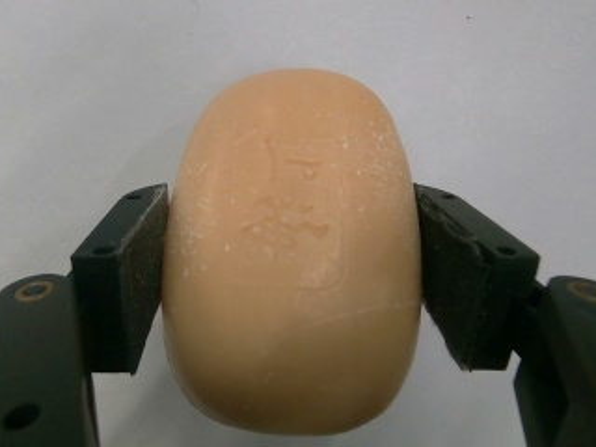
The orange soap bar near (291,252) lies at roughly 7.8 centimeters from the camera.
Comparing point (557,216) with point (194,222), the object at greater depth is point (557,216).
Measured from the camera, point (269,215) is 8.1 centimeters away.
